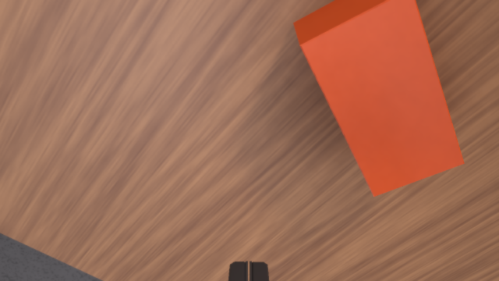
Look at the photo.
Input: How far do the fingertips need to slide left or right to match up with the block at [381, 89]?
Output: right by 5.5 cm
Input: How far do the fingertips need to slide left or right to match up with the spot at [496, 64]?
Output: right by 12.2 cm
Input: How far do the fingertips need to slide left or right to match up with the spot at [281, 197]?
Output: right by 2.1 cm
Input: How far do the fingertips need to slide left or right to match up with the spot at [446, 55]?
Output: right by 9.6 cm
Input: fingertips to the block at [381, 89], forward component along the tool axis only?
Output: 4.3 cm
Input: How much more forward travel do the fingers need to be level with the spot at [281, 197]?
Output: 7.8 cm
